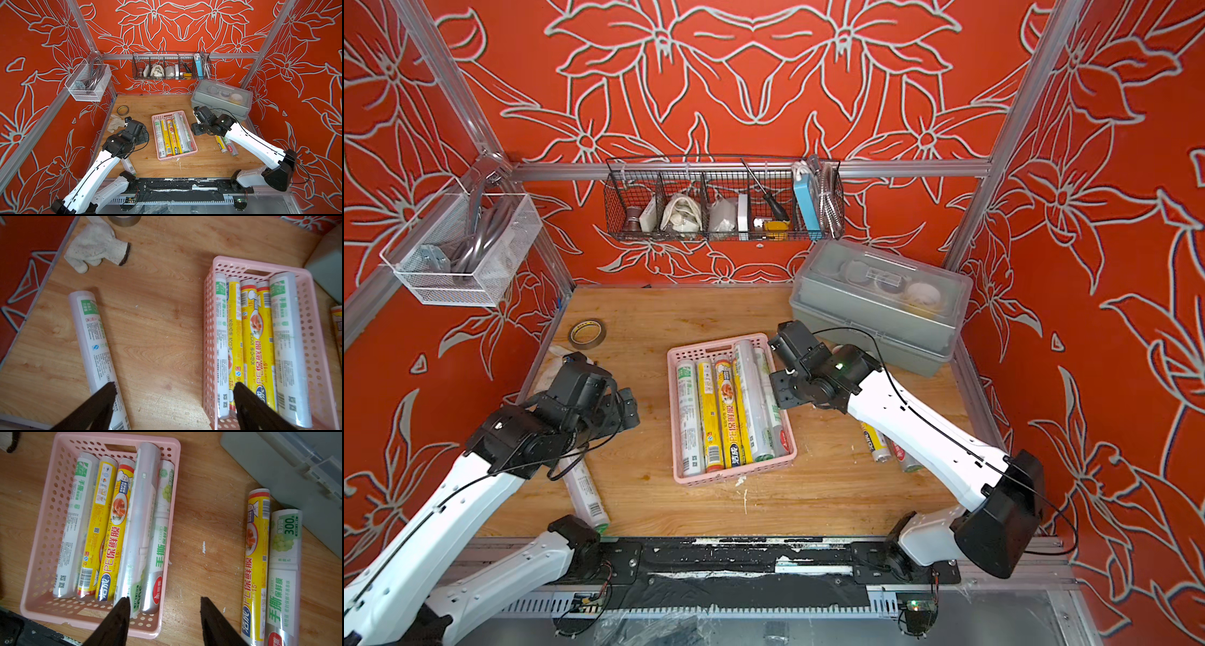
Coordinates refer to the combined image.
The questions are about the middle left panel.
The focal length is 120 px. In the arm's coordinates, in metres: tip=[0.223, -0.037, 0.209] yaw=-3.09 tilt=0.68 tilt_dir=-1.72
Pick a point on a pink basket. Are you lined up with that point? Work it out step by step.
Pink basket: pixel (208, 345)
Going straight down, the gripper lands at: (159, 359)
Gap right in the picture ≈ 0.109 m
Gap up in the picture ≈ 0.029 m
Picture right, in the arm's axes = (cos(yaw), sin(yaw)) = (cos(-3.09), sin(-3.09)) = (-0.999, -0.052)
Picture up, in the arm's axes = (-sin(yaw), cos(yaw)) = (0.052, -0.999)
Move = gap right · picture right + gap up · picture up = 0.109 · (-0.999, -0.052) + 0.029 · (0.052, -0.999) = (-0.107, -0.035) m
New position = tip + move = (0.223, -0.037) + (-0.107, -0.035) = (0.116, -0.072) m
Distance to move = √((-0.107)² + (-0.035)²) = 0.113 m
Lined up (within 0.02 m)? 0.113 ≥ 0.02, so no
